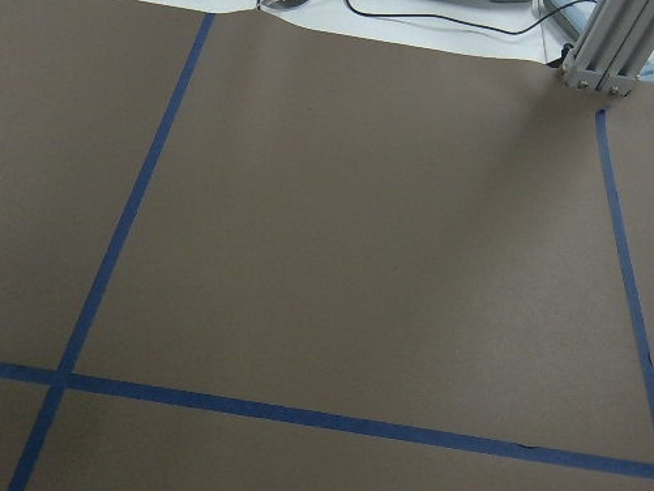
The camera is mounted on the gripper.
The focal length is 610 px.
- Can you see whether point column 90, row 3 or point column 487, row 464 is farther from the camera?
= point column 90, row 3
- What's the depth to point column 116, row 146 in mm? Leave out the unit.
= 505
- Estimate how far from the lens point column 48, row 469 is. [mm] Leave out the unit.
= 361
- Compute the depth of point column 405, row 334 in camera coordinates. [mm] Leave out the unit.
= 432
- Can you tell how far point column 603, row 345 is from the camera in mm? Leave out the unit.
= 442
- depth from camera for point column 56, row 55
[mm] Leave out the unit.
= 560
